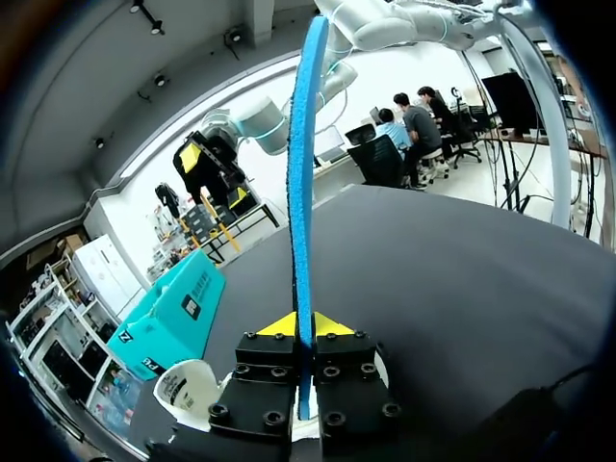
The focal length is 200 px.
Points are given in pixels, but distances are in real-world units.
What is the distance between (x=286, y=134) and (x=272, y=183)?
8.821ft

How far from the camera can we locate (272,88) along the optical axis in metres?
2.691

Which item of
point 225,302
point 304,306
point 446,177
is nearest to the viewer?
point 304,306

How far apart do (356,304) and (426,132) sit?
2.663 meters

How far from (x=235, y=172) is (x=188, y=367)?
313 mm

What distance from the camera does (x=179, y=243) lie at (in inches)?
116.92

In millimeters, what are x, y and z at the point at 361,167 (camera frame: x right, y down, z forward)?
(546, -674, 1893)

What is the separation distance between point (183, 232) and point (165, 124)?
179.8 cm

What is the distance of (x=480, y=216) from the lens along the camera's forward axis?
0.281m

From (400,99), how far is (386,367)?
9.861ft

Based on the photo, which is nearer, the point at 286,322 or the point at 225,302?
the point at 286,322

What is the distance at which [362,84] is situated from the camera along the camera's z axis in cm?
283.5

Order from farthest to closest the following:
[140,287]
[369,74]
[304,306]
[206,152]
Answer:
[369,74] → [140,287] → [206,152] → [304,306]

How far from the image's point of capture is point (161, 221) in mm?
2886

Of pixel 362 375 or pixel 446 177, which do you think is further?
pixel 446 177

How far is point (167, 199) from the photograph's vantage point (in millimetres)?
2163

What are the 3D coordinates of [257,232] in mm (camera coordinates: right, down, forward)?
(-802, -55, 3279)

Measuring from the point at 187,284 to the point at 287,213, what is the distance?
2822 mm

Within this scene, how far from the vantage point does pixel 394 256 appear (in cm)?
35.0

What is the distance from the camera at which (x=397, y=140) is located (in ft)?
6.792

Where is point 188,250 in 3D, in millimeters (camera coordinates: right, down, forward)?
(-1784, 225, 2702)

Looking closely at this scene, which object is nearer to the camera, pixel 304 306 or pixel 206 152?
pixel 304 306

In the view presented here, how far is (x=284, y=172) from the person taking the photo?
3060mm
